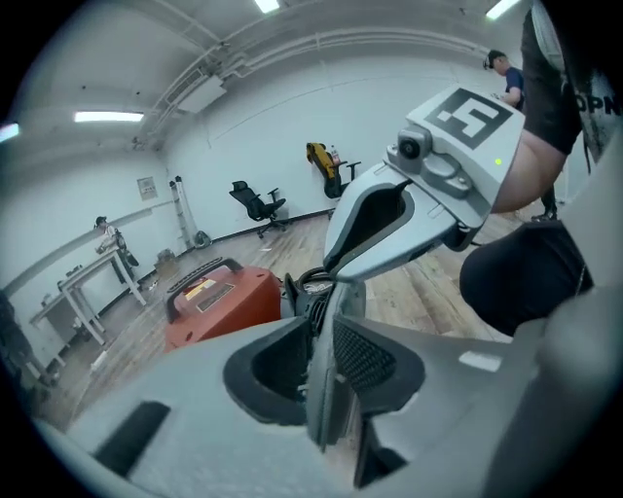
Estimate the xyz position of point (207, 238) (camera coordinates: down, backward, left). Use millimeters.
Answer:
(-159, -3247, 2757)

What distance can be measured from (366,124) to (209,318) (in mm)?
2835

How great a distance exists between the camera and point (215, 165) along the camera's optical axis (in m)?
2.534

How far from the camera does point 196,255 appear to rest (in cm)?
268.4

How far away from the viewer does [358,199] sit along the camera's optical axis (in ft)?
0.426

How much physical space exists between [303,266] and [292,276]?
0.125m

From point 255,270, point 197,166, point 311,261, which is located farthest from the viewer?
point 197,166

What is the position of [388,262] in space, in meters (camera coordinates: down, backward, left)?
(0.012, -0.097, -0.051)

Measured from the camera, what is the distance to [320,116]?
1.949m

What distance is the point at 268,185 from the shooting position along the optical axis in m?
2.583

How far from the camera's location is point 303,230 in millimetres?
2094

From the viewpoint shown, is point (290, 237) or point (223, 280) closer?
point (223, 280)

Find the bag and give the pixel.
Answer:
(323, 388)

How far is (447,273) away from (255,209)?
8.048 ft

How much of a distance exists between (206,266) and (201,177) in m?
3.836

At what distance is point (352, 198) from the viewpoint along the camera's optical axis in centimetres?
13.3

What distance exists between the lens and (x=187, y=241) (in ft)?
10.918

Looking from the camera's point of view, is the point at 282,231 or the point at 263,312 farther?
the point at 282,231
